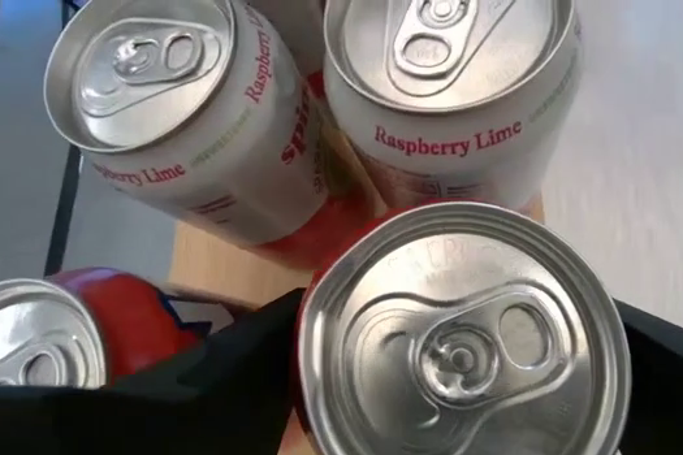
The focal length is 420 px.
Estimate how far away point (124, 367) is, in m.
0.09
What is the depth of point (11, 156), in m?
1.49
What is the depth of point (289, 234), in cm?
15.9
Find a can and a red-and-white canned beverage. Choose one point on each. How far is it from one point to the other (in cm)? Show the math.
Can: pixel (465, 359), depth: about 7.1 cm
Red-and-white canned beverage: pixel (181, 103), depth: about 10.1 cm
Gap in the image plane: about 8.2 cm
Depth gap = 10.1 - 7.1 = 3.0 cm
Total distance = sqrt(gap in the image plane^2 + depth gap^2) = sqrt(8.2^2 + 3.0^2) = 8.7 cm
